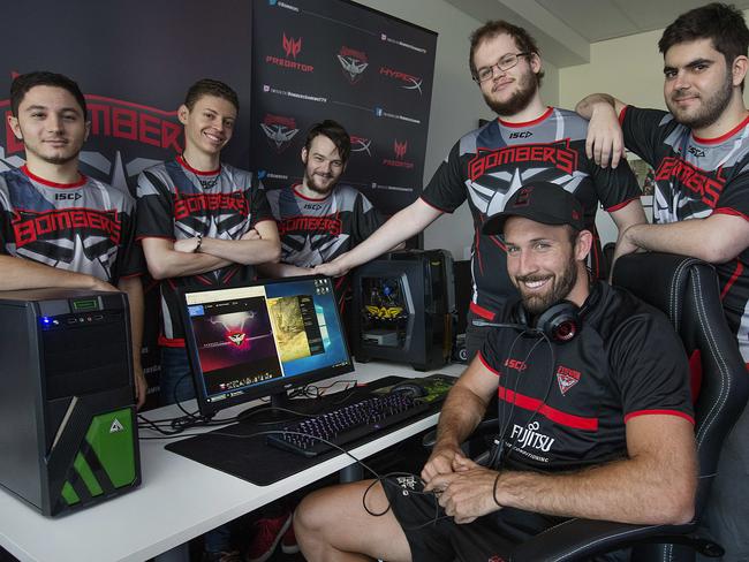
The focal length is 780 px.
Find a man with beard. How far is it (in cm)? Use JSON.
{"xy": [505, 171], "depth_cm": 218.5}
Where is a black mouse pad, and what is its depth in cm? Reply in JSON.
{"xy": [266, 457], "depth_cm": 173.7}
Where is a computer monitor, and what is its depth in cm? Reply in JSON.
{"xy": [262, 340], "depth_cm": 196.9}
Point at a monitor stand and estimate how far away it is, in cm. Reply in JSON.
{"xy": [278, 410], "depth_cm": 202.0}
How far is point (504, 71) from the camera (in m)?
2.177
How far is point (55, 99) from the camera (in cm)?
201.5
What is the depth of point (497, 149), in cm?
223.2
